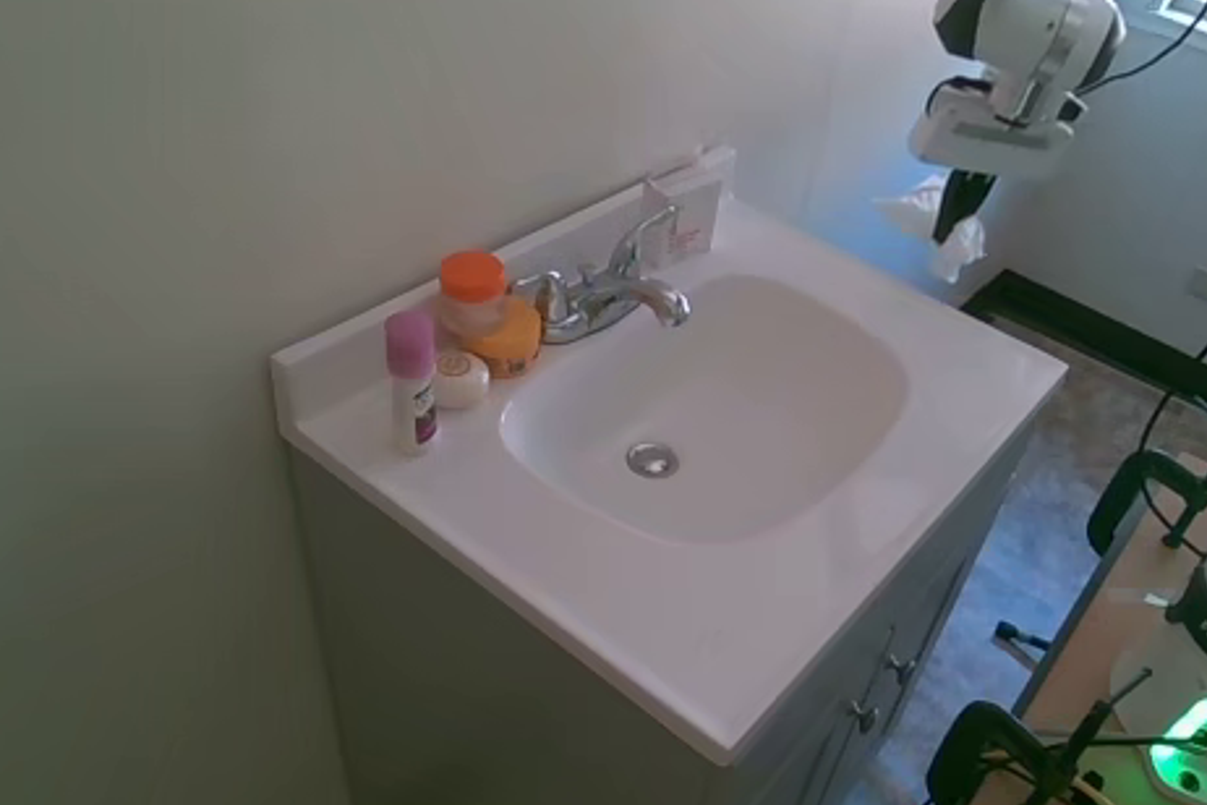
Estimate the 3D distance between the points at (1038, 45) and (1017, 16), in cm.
3.5
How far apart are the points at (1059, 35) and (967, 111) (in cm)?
14.9
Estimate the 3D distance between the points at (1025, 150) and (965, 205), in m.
0.09
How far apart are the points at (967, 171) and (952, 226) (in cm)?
7.1
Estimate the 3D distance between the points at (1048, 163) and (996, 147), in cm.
8.2
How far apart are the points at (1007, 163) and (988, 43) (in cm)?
21.4
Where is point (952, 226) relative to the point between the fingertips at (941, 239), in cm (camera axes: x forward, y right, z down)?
-2.3, 0.7, -1.1
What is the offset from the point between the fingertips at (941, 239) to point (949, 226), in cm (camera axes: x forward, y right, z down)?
-2.4, 0.3, -1.0
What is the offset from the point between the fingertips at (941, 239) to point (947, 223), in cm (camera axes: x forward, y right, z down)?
-2.8, -0.1, -1.3
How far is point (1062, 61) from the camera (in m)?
0.98
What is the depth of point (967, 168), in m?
1.18
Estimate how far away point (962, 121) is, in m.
1.12
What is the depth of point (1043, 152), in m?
1.18
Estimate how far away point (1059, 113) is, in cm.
113.3
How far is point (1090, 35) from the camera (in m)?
0.97
